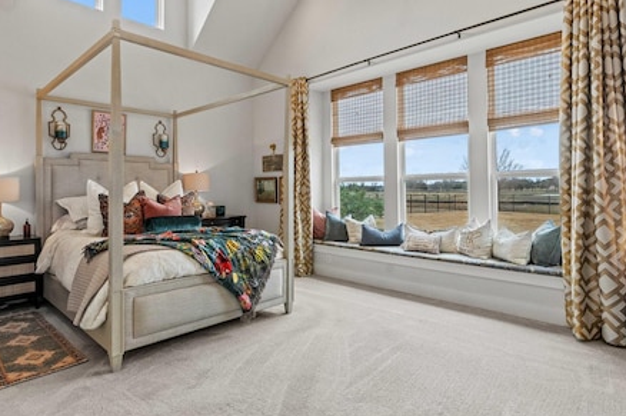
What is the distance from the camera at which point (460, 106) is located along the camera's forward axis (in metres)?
4.45

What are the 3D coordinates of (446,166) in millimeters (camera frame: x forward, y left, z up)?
(4630, -1503, 487)

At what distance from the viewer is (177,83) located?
5.06 metres

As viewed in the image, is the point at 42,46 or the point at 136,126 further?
the point at 136,126

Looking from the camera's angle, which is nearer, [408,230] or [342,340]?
[342,340]

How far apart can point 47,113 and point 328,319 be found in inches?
142

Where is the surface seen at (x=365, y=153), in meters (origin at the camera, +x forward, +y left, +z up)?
(5.34, -0.68, 0.74)

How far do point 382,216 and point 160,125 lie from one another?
312cm

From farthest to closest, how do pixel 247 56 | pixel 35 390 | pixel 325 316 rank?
pixel 247 56 → pixel 325 316 → pixel 35 390

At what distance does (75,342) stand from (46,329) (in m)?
0.45

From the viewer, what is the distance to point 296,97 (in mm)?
5153

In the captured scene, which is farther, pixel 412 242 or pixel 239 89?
pixel 239 89

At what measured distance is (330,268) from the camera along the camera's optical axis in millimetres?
5030

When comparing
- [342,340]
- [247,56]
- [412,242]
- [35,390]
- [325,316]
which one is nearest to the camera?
[35,390]

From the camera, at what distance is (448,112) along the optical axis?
4.55 m

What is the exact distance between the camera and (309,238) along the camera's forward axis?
5142 mm

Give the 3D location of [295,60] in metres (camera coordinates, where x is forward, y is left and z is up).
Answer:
(5.45, 0.27, 2.10)

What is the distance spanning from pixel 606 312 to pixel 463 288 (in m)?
1.10

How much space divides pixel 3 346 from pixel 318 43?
4.69 m

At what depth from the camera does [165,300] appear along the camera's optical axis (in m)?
2.64

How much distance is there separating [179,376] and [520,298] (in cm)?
291

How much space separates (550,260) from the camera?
12.0ft

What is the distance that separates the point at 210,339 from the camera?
2944 millimetres
